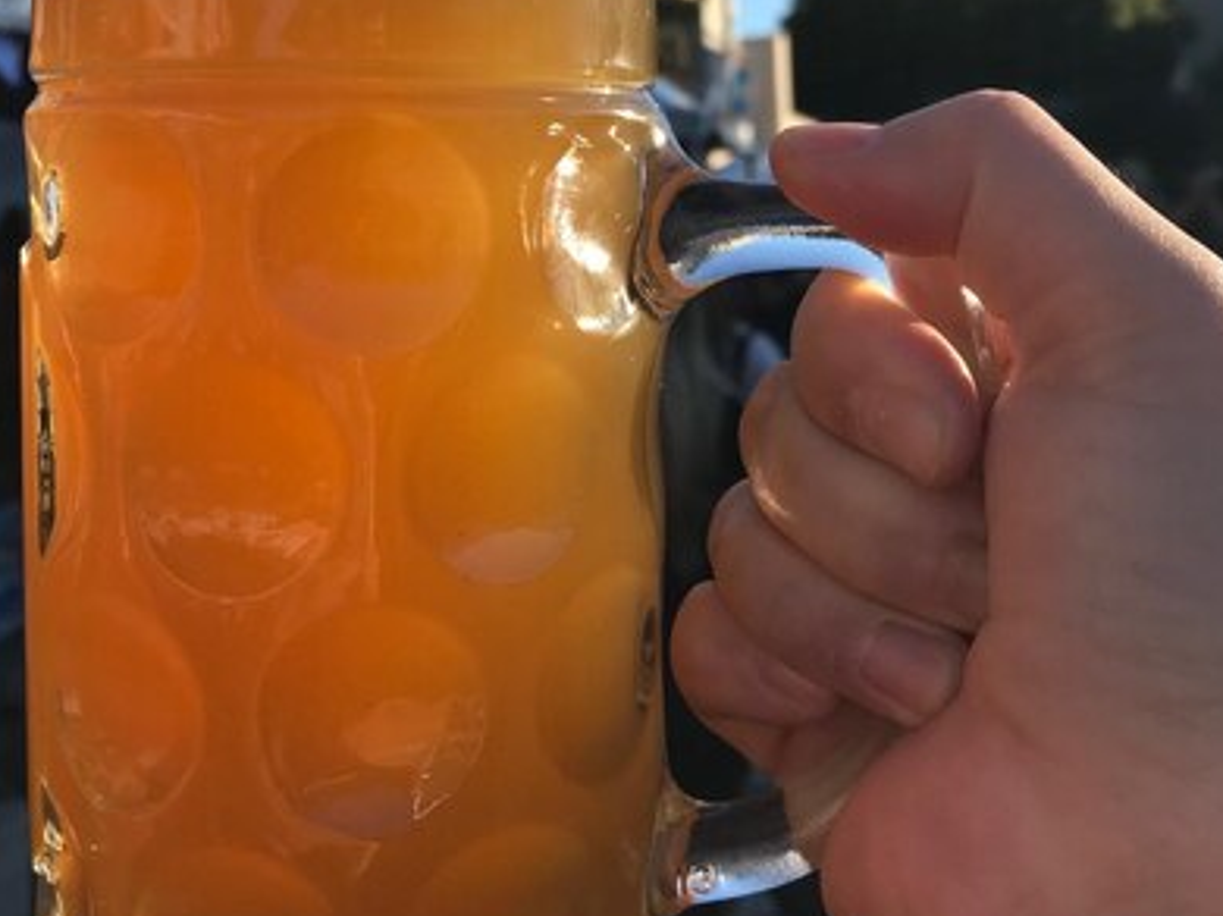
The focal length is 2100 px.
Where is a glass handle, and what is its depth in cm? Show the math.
Position in the image: (813, 798)
Edge pixels: (738, 183), (757, 892)
Apparent span = √((757 − 738)² + (892 − 183)²) = 709 px
Real span ≈ 11.7 cm
Distance from the camera = focal length × real span ÷ apparent span = 2100 × 11.7 ÷ 709 = 34.7 cm
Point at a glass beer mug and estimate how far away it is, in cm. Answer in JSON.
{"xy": [362, 497], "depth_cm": 30.1}
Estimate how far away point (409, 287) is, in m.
0.30
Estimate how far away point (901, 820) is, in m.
0.35
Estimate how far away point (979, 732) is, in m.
0.34
